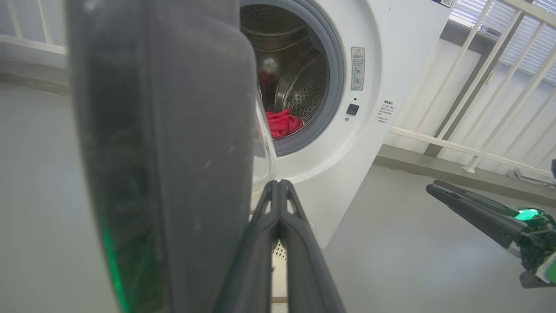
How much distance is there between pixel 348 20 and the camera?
34.3 cm

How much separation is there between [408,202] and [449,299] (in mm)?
524

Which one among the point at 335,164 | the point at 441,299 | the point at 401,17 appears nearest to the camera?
the point at 401,17

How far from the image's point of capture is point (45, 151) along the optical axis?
64.7 centimetres

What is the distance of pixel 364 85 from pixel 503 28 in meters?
1.360

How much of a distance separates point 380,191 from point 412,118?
1.892ft

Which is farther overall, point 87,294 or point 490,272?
point 490,272

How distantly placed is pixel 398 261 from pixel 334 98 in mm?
685

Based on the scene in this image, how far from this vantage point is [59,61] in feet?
3.344

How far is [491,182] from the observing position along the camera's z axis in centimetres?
136.8

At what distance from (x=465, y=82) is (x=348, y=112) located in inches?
50.57

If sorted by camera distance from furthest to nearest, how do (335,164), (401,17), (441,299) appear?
(441,299) > (335,164) > (401,17)

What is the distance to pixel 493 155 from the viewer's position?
139.8cm

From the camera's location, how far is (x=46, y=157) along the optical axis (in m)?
0.634

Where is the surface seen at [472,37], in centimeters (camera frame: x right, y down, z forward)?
(104.3, -70.4, 107.0)

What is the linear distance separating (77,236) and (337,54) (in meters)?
0.707

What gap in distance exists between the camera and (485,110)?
1.280m

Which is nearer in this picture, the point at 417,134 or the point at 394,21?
the point at 394,21

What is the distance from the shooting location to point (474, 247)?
0.991 m

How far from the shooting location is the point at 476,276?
2.741ft

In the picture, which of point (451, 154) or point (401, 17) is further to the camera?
point (451, 154)

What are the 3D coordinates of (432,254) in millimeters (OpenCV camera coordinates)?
(645, 364, 863)

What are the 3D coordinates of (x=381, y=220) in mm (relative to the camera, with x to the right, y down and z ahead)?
(465, 238, 949)
